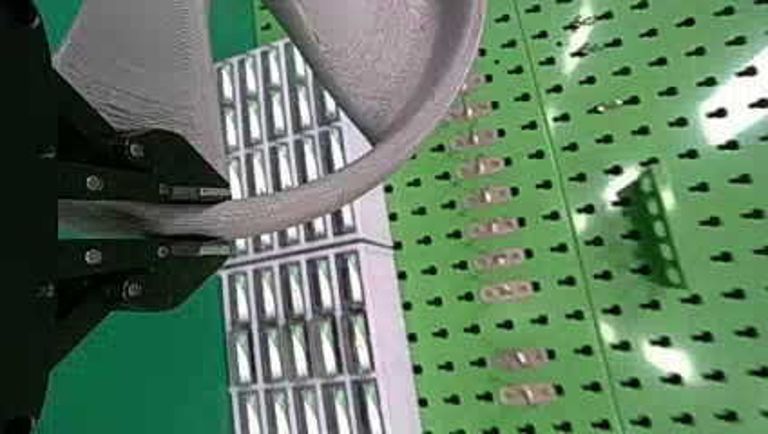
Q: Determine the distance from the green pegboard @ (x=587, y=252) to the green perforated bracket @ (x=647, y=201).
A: Around 10.4 centimeters
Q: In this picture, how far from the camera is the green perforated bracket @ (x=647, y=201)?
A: Around 53.0 centimeters
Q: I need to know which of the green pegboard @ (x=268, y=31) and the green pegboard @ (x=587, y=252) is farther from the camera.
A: The green pegboard @ (x=268, y=31)
